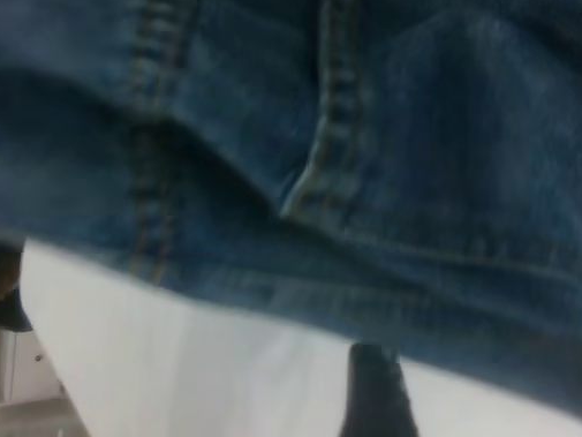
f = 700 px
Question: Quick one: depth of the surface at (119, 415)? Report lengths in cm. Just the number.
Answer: 52.2

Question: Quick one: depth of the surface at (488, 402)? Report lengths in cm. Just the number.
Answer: 25.3

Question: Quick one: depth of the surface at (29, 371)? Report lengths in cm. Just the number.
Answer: 277.3

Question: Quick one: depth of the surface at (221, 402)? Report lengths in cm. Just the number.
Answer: 40.4

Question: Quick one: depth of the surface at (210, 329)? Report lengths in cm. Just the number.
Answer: 41.6

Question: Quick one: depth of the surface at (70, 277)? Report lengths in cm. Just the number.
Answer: 60.9

